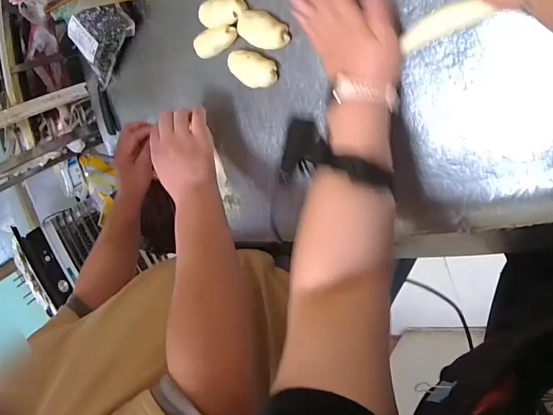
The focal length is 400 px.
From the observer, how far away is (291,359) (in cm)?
31.1

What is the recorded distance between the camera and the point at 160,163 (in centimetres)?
53.1

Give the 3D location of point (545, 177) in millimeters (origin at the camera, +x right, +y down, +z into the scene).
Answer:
(269, -24, 334)

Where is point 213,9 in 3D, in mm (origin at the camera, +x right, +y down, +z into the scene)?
(-99, -252, 483)

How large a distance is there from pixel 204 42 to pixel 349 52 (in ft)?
0.815

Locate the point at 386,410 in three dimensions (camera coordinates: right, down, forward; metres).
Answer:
(0.070, 0.161, 0.274)

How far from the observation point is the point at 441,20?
326 mm

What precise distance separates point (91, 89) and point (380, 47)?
2.731 feet

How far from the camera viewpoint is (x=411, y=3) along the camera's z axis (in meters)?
0.339

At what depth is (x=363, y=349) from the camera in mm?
304

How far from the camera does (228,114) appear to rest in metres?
0.579

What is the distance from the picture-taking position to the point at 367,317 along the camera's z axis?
32.3cm

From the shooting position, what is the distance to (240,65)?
0.493 meters

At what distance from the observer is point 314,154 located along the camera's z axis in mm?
362
